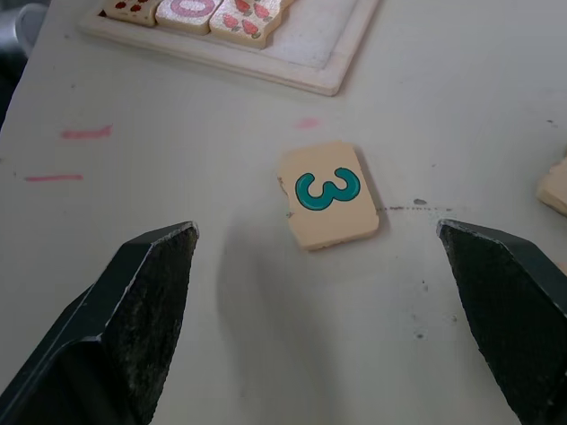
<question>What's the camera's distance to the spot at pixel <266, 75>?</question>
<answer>5.6 in</answer>
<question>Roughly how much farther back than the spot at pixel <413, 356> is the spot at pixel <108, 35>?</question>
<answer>2.3 in</answer>
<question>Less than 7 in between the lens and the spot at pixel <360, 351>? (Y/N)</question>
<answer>Y</answer>
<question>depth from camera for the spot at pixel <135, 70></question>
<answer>5.9 in</answer>
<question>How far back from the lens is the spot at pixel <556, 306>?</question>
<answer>2.3 in</answer>
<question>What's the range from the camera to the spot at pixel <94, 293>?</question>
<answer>2.4 in</answer>
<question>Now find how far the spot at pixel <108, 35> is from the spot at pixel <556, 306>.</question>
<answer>7.3 in</answer>
